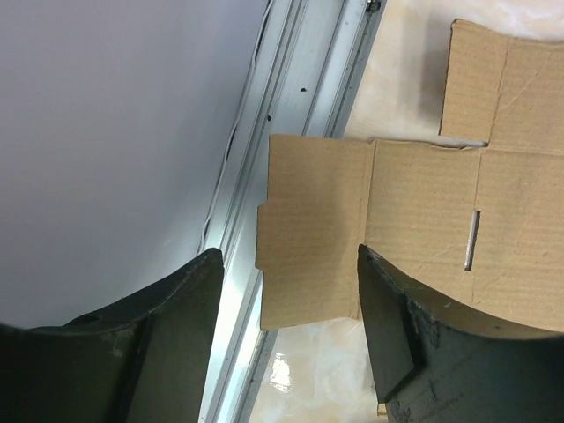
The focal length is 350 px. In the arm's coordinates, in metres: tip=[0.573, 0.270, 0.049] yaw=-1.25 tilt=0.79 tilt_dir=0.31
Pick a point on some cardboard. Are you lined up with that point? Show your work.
Cardboard: at (404, 198)
Spot straight below the gripper: (288, 256)
Error right in the image ~ 0.055 m
Error up in the image ~ 0.024 m
Image right, in the arm's axes = (cos(yaw), sin(yaw)) = (cos(-1.25), sin(-1.25)) = (0.315, -0.949)
Image up, in the arm's axes = (-sin(yaw), cos(yaw)) = (0.949, 0.315)
Move = error right * image right + error up * image up = 0.055 * (0.315, -0.949) + 0.024 * (0.949, 0.315) = (0.040, -0.045) m
Goal = tip + move = (0.573, 0.270) + (0.040, -0.045) = (0.613, 0.225) m
Distance to move = sqrt(0.040**2 + (-0.045)**2) = 0.060 m
Lined up (within 0.02 m)? 0.060 >= 0.02, so no
